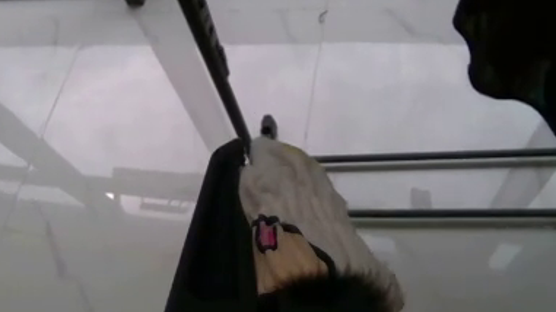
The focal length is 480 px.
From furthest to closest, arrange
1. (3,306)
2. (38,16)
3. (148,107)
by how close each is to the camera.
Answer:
(38,16)
(148,107)
(3,306)

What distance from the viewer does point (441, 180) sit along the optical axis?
45.63 inches

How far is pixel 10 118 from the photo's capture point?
1373 mm

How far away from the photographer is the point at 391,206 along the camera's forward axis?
1140mm

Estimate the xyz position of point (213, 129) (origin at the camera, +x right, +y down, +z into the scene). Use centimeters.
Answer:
(-18.0, -7.3, 128.4)

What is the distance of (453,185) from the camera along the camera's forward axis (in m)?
1.149

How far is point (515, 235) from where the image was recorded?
108.4 centimetres

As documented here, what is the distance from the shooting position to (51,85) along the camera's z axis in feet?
4.662

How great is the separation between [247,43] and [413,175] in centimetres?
60.4

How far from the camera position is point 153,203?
119.4 cm

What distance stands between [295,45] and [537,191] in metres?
0.694

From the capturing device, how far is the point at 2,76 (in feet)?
4.795

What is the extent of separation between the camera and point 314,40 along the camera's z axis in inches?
54.44

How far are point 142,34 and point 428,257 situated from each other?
1.048 m

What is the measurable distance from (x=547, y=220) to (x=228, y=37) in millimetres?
927

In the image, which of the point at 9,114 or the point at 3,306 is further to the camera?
the point at 9,114

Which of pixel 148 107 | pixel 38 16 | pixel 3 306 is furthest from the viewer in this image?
pixel 38 16

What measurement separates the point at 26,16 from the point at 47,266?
37.70 inches

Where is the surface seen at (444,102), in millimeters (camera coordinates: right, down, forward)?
(400, -131, 1248)

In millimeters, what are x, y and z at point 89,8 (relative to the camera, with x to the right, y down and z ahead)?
(-652, -514, 1568)

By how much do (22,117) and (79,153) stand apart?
0.874 feet

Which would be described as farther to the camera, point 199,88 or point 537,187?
point 199,88

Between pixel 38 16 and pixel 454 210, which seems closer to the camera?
pixel 454 210
